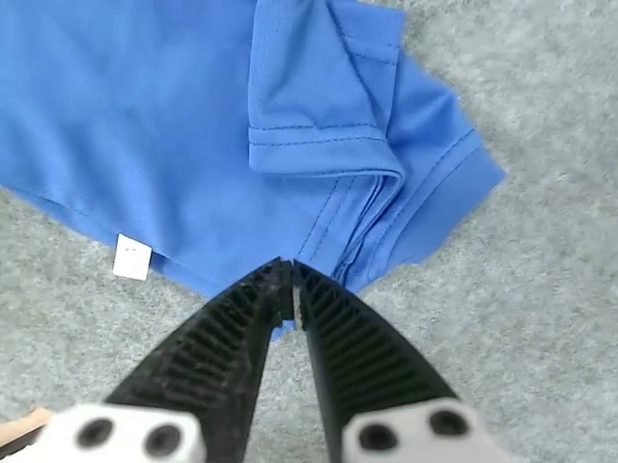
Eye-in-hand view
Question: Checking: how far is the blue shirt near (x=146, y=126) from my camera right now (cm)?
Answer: 19.0cm.

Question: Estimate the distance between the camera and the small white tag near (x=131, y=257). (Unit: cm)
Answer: 20.8cm.

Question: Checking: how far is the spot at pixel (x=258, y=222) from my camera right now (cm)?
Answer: 20.1cm.

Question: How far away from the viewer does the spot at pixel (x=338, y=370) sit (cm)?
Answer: 9.1cm.

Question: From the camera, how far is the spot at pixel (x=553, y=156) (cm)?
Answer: 20.3cm.

